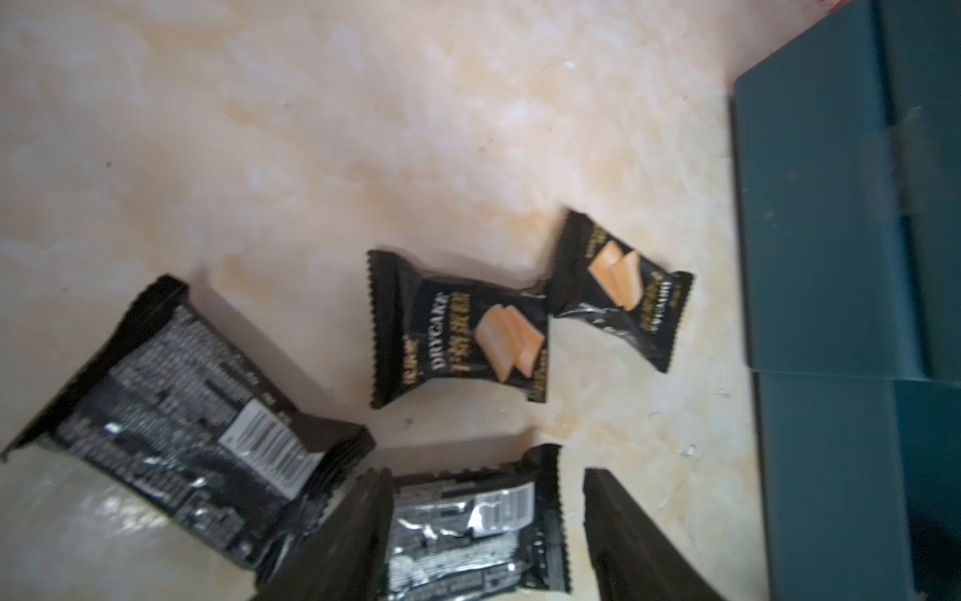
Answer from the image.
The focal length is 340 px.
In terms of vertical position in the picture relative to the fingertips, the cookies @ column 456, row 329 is further up.
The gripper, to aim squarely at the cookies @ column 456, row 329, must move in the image up.
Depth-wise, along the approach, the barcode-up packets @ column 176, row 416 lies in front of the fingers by 0.8 centimeters.
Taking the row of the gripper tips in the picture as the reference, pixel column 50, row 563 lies below it.
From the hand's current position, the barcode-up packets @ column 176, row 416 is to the left.
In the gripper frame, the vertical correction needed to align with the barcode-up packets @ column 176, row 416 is 1.8 centimeters up.
